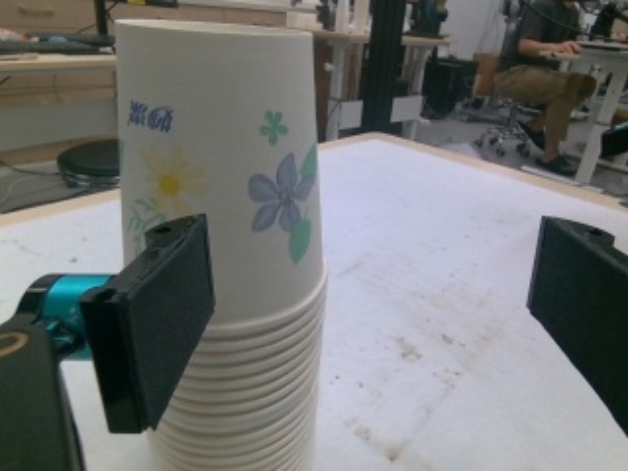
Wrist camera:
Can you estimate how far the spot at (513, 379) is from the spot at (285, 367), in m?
0.172

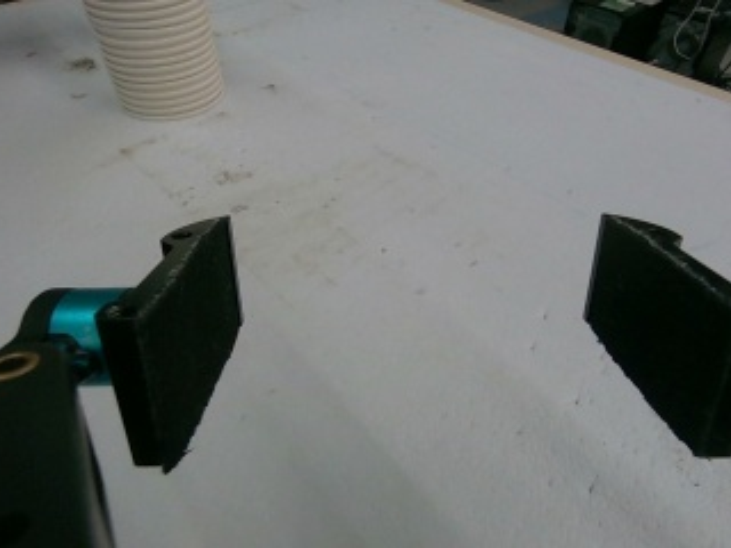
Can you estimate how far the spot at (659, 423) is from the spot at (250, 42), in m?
0.414

